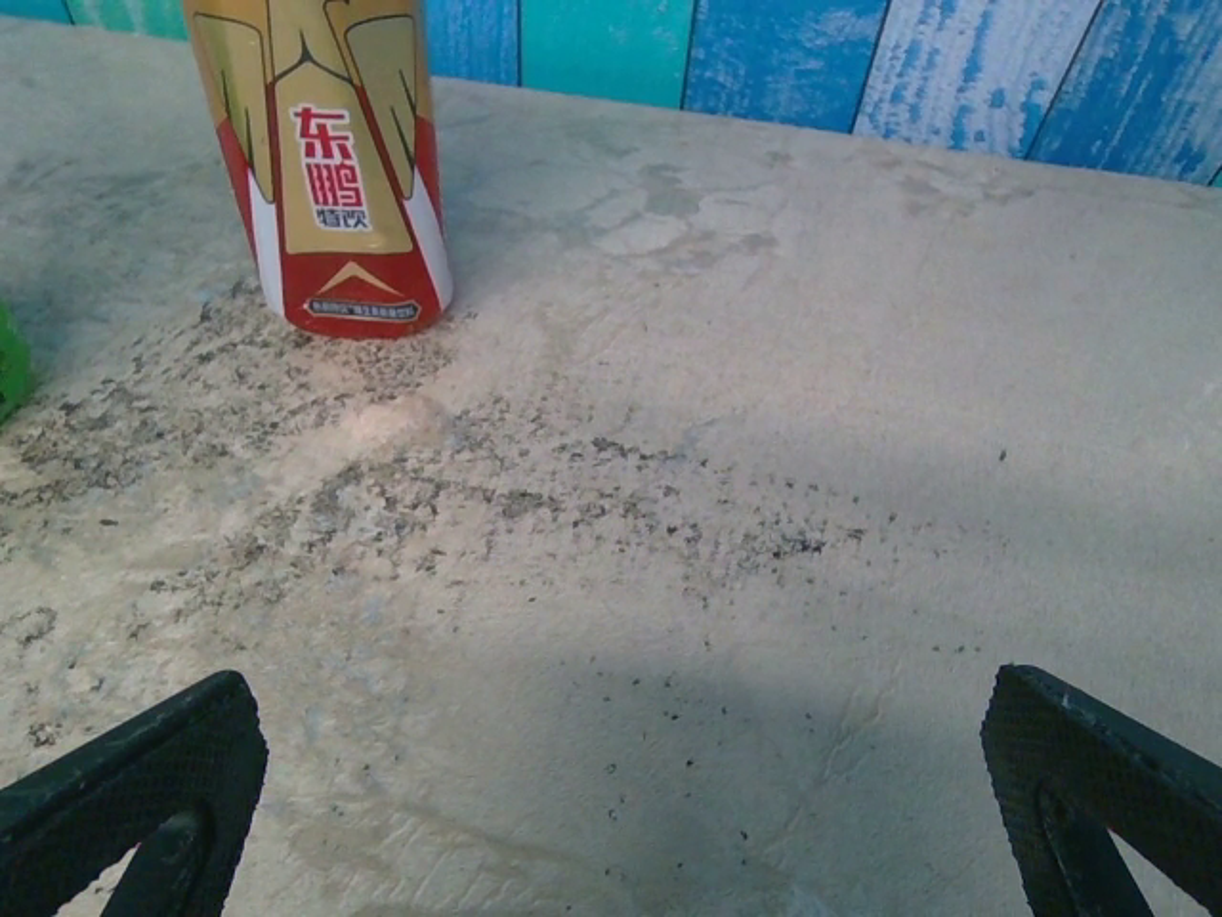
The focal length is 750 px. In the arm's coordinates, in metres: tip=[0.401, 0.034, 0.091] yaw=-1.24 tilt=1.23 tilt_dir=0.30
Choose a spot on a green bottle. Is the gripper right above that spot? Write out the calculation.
Green bottle: pixel (14, 354)
Where the gripper would land: (595, 878)
Error right in the image ≈ -0.188 m
Error up in the image ≈ 0.140 m
Image right, in the arm's axes = (cos(yaw), sin(yaw)) = (cos(-1.24), sin(-1.24)) = (0.325, -0.946)
Image up, in the arm's axes = (-sin(yaw), cos(yaw)) = (0.946, 0.325)
Move = error right · image right + error up · image up = -0.188 · (0.325, -0.946) + 0.140 · (0.946, 0.325) = (0.071, 0.223) m
Goal = tip + move = (0.401, 0.034) + (0.071, 0.223) = (0.472, 0.257) m
Distance to move = √(0.071² + 0.223²) = 0.234 m
Lined up (within 0.02 m)? 0.234 ≥ 0.02, so no
